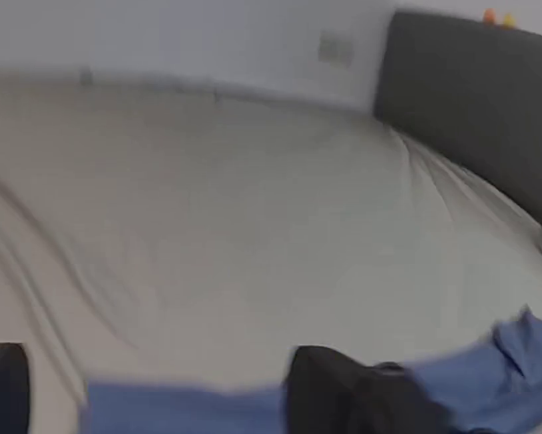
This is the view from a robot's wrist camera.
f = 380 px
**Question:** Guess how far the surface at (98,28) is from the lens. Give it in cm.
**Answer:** 120.8 cm.

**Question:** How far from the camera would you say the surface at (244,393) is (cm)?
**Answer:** 37.2 cm.

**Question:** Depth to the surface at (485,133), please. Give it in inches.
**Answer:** 44.9 in.

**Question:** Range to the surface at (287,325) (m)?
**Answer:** 0.482 m.

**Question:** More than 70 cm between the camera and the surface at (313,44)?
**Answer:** Yep.

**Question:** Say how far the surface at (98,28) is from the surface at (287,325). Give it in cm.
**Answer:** 129.9 cm.

